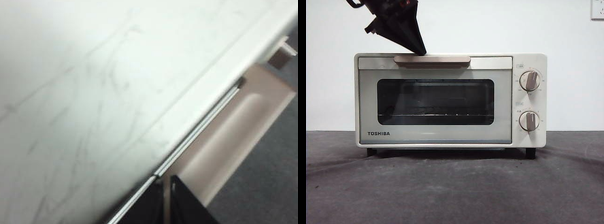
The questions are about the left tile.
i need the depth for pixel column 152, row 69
5.6 in
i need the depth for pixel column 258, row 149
13.8 in
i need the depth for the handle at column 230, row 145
5.7 in
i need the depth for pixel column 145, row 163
4.9 in
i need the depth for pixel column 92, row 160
4.9 in
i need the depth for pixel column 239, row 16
6.2 in
